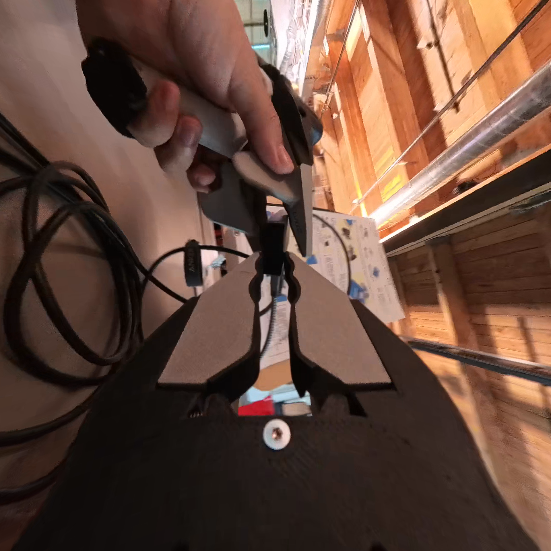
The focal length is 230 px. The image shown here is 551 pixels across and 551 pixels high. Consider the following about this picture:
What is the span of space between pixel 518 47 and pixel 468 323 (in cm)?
276.3

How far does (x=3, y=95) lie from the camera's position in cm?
11.9

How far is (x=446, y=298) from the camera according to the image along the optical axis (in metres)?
2.961

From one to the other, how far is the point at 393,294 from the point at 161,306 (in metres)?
0.562

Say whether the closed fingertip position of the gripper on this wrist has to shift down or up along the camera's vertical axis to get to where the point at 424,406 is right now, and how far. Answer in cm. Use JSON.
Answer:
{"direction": "down", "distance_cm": 4.7}

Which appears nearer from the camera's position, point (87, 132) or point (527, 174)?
point (87, 132)

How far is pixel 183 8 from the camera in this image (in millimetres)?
115

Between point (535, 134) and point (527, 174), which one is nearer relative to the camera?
point (527, 174)

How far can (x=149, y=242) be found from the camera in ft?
0.852

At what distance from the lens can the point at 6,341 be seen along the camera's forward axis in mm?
102

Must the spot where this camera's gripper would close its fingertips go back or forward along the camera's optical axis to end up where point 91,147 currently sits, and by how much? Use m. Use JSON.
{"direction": "forward", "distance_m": 0.031}

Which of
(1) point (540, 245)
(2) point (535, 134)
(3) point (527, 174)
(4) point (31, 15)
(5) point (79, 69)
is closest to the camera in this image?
(4) point (31, 15)

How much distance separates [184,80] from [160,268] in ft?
0.639

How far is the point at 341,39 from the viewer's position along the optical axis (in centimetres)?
478.7

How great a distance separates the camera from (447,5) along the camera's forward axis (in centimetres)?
259.0

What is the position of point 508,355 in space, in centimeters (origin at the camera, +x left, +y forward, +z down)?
(-258.5, 256.6, 88.7)

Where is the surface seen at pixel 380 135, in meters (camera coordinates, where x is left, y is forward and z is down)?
(-1.886, 4.156, -2.515)

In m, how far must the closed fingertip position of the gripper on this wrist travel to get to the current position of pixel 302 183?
0.051

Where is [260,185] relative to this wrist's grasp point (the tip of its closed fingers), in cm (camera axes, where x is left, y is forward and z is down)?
(0.9, -0.9, -4.2)

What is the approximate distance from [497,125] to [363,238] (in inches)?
74.26

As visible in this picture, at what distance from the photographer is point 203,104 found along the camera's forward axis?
151mm

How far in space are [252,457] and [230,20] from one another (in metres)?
0.190

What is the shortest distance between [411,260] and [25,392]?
4.505 metres

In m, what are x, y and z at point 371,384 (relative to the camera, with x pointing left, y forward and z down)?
(-0.027, 0.064, 0.030)

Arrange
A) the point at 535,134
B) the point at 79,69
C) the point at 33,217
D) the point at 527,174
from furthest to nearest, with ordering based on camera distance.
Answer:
the point at 535,134
the point at 527,174
the point at 79,69
the point at 33,217

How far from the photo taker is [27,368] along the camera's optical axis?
0.357 feet

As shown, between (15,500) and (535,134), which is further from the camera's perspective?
(535,134)
